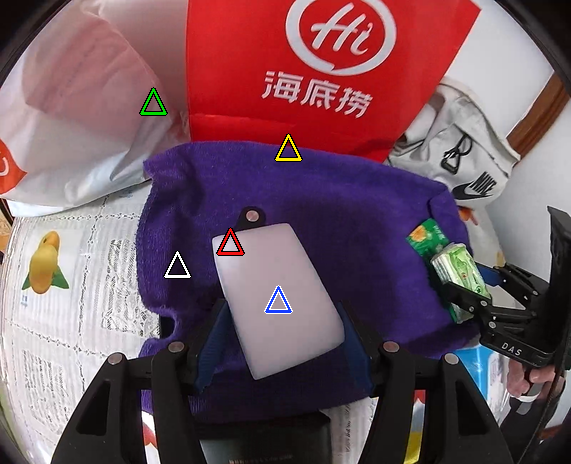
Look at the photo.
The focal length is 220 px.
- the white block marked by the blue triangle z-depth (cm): 11.3
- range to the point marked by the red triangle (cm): 12.6
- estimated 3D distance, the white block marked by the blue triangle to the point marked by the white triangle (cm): 6.7
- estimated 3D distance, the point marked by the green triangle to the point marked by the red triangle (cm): 14.6
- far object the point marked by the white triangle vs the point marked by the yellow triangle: point marked by the yellow triangle
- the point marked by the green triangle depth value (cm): 13.3
